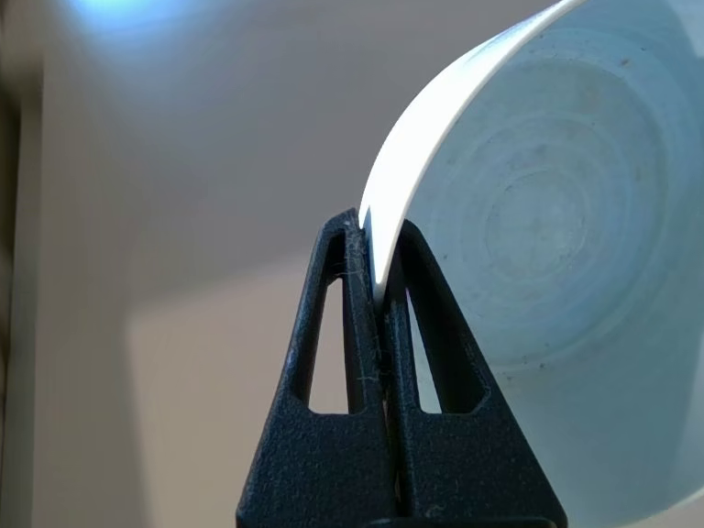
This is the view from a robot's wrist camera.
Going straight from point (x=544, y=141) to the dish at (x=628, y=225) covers 42 millimeters.
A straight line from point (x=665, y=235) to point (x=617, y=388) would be 49 millimeters long.
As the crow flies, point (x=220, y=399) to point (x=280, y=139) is 185 millimeters.
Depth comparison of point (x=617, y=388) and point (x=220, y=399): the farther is point (x=220, y=399).
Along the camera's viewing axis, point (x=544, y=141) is 169 millimeters out.
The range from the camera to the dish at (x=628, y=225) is 187 millimeters.
